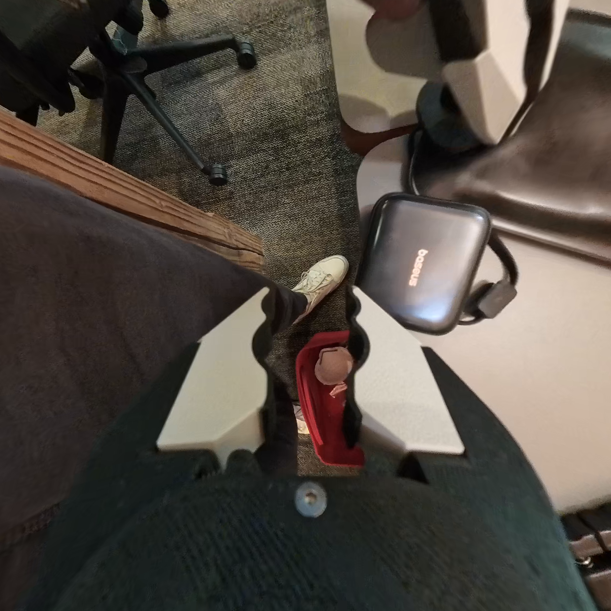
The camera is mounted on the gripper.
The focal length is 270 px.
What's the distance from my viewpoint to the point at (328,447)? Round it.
71 centimeters.
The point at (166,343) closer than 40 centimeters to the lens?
Yes.
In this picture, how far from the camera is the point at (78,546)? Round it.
5 centimeters.
